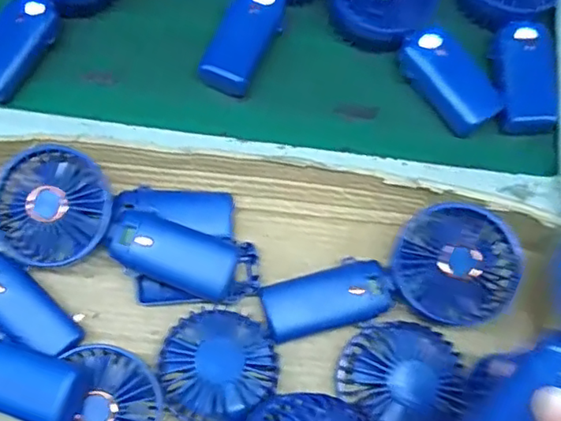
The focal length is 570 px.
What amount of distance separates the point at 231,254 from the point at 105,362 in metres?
0.127

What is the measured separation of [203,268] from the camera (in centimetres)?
41.3

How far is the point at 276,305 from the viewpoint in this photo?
424 mm

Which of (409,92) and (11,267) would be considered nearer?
(11,267)

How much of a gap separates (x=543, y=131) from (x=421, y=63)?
0.384 ft

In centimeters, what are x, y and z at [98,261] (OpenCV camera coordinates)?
(-14.3, 4.0, 42.7)

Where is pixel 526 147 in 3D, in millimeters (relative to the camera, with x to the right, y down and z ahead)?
(203, -49, 534)

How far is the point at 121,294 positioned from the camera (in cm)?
42.7

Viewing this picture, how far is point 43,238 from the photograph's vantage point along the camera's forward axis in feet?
1.291

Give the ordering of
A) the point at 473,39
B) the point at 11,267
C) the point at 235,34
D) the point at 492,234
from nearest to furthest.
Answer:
the point at 11,267
the point at 492,234
the point at 235,34
the point at 473,39

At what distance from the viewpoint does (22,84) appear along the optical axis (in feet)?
1.589

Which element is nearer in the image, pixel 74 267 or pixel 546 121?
pixel 74 267

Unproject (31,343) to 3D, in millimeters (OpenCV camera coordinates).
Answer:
(-184, 98, 391)

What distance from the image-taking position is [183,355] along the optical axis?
1.271 feet

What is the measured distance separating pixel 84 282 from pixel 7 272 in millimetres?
57

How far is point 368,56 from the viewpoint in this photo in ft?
1.808

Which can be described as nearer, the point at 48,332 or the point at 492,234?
the point at 48,332

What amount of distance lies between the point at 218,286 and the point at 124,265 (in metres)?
0.072

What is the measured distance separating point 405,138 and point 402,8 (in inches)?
4.20

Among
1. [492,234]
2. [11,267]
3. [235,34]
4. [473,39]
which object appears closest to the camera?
[11,267]

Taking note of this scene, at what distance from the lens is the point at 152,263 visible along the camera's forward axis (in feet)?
1.345

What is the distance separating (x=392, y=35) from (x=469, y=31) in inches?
3.24

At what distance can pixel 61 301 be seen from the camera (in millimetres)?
418
